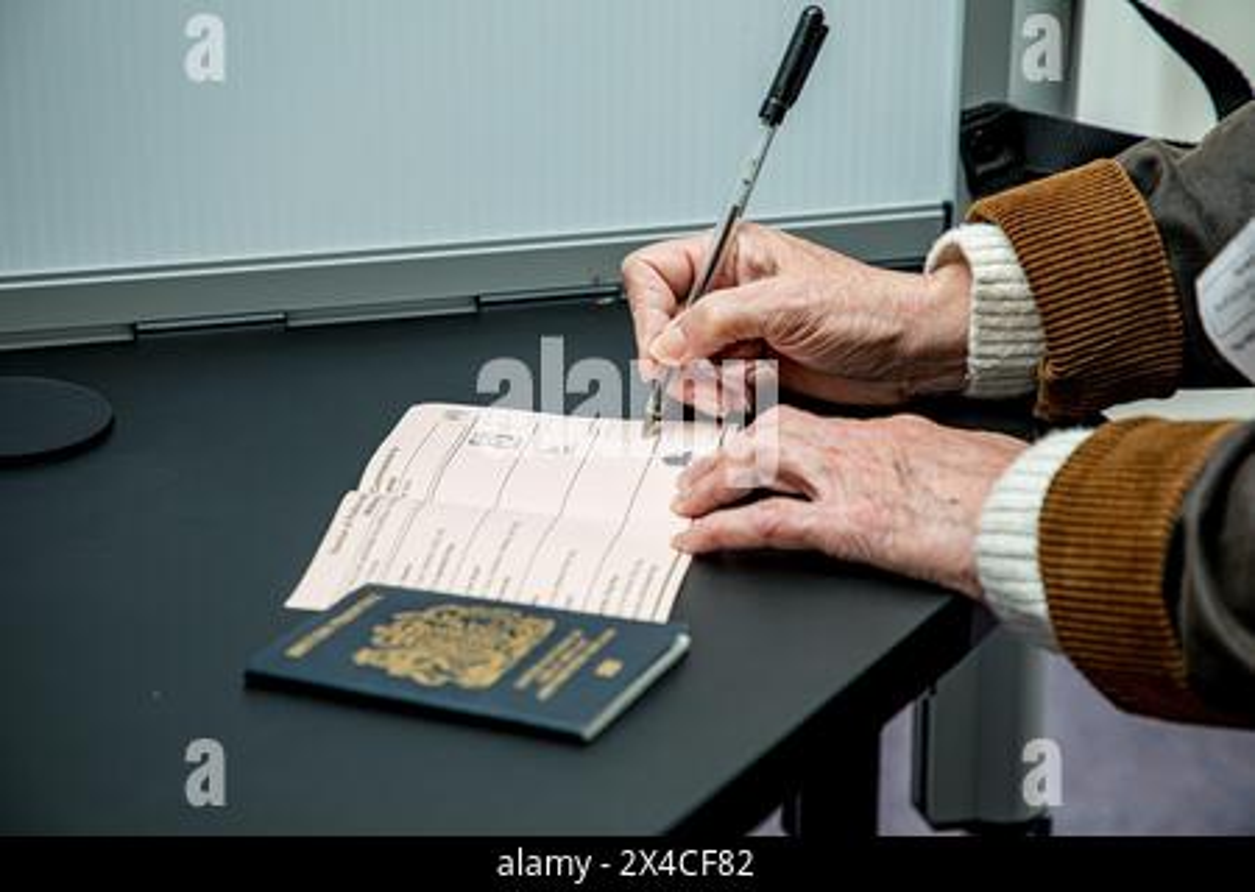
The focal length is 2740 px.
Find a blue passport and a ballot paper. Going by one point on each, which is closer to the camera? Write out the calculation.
Blue passport: pixel (475, 659), depth ≈ 83.4 cm
Ballot paper: pixel (517, 511), depth ≈ 94.6 cm
Compare the depths: 83.4 < 94.6
Closer: blue passport
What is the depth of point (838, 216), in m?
1.21
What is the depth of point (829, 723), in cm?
82.9
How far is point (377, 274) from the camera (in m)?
1.15
